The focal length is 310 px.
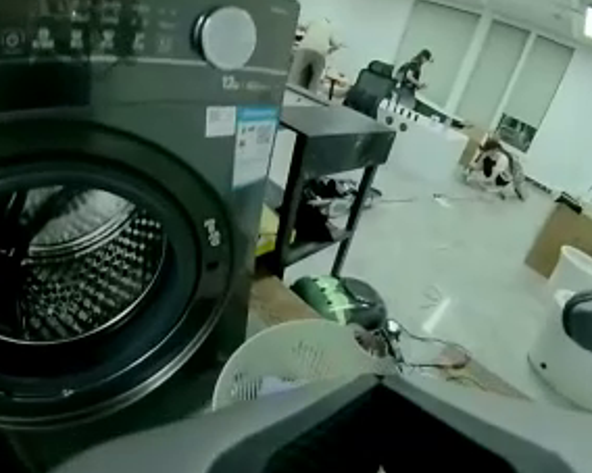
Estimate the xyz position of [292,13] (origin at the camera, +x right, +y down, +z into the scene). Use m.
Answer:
(-0.015, -0.260, 0.323)

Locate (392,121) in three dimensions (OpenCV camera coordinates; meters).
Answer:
(0.964, -1.192, 2.985)

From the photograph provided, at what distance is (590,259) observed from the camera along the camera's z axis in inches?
61.97

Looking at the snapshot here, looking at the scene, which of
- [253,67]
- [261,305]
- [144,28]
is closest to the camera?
[144,28]

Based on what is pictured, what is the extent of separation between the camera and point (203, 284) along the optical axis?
501 mm

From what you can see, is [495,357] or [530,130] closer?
[495,357]

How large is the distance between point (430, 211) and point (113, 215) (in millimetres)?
2296

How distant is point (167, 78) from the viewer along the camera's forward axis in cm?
28.9

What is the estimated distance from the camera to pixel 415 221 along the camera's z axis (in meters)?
2.254

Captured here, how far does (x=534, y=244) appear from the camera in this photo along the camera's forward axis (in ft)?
6.623

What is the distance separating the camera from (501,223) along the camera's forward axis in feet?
8.414

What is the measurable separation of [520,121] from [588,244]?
297.6cm

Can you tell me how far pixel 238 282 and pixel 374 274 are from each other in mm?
1266

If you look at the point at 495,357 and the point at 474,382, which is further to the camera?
the point at 495,357

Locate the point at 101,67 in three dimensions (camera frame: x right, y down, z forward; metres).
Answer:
(-0.179, -0.144, 0.248)

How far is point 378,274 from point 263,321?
910 mm

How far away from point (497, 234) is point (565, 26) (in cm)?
324.3

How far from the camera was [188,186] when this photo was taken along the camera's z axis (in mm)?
381

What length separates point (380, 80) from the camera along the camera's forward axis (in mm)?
2933

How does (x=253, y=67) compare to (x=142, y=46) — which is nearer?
(x=142, y=46)

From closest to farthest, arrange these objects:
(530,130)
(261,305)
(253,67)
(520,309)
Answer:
(253,67)
(261,305)
(520,309)
(530,130)

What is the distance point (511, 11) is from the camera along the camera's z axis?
310.7 centimetres

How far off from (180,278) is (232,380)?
0.220 metres
